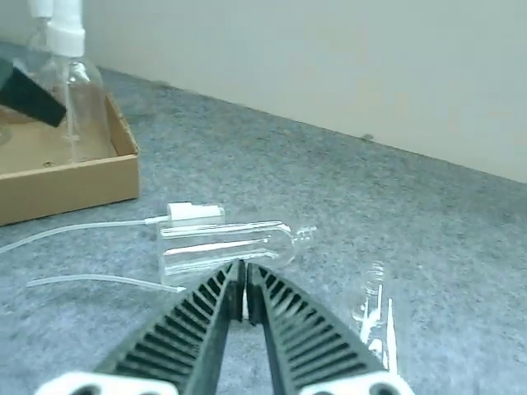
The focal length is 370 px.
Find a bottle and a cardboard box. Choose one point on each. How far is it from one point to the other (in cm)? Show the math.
Bottle: at (193, 250), depth ≈ 26.8 cm
Cardboard box: at (37, 188), depth ≈ 25.1 cm
Gap in the image plane ≈ 11.0 cm
Depth gap = 26.8 - 25.1 = 1.7 cm
Distance = sqrt(gap in the image plane^2 + depth gap^2) = sqrt(11.0^2 + 1.7^2) = 11.1 cm
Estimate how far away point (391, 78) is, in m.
0.40
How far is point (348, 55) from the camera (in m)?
0.40
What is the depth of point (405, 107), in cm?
41.7
